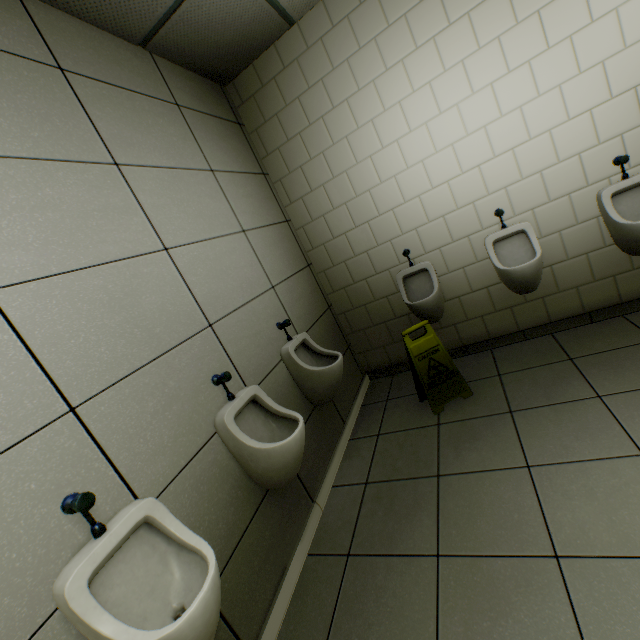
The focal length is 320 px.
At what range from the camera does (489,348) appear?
308cm

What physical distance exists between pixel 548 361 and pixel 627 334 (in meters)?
0.56

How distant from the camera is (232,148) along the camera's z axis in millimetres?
2760

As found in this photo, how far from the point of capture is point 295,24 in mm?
2666

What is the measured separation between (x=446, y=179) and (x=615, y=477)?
7.55 feet

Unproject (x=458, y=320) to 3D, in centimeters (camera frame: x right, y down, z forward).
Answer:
(134, 0, 310)

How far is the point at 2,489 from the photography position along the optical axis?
96 cm

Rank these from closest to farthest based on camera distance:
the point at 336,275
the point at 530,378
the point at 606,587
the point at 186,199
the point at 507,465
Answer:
the point at 606,587
the point at 507,465
the point at 186,199
the point at 530,378
the point at 336,275

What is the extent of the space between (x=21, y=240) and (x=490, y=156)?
3005 millimetres

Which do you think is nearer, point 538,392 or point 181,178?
point 181,178

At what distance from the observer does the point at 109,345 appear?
1.36 meters

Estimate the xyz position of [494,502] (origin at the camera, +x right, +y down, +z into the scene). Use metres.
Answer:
(0.92, 0.96, 1.69)

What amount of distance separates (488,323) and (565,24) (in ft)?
7.23

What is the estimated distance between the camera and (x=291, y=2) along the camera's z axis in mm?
2404

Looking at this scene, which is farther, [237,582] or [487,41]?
[487,41]

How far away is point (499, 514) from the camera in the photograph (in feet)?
5.31

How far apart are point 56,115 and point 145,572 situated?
199 cm

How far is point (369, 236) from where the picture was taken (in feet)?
10.1

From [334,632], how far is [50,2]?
340cm

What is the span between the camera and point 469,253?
286 cm

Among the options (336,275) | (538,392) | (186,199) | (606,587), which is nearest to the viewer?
(606,587)

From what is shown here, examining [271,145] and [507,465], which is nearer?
[507,465]

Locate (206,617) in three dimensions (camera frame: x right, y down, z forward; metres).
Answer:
(-0.36, 0.95, 1.02)
